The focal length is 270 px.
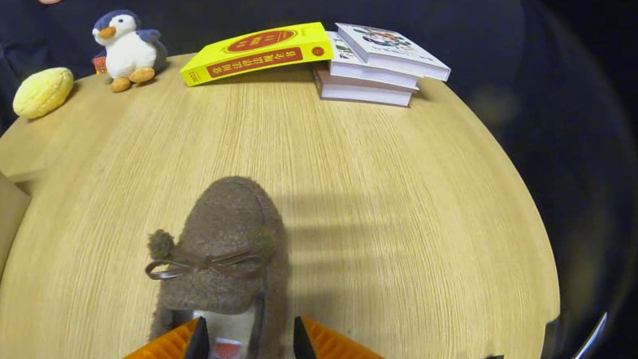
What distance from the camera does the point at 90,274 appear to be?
7.00 inches

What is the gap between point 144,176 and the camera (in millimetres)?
272

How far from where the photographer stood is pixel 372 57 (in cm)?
36.4

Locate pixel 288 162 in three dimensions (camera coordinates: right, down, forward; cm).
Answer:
(-3.5, -2.3, 30.7)

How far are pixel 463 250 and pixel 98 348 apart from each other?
0.388 metres

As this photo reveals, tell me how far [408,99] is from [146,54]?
0.499 metres

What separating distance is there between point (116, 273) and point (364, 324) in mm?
239

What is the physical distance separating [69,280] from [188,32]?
693 millimetres

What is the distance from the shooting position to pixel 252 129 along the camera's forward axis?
0.342 meters

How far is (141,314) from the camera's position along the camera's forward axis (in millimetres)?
165

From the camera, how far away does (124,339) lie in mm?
144

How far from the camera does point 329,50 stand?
0.368m

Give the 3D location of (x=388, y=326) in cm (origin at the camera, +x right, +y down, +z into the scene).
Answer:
(6.8, 13.7, 19.0)

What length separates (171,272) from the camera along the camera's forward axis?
13.3 cm

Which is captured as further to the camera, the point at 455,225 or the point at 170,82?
the point at 170,82

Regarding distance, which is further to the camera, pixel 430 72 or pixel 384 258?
pixel 430 72

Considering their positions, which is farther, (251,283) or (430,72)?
(430,72)
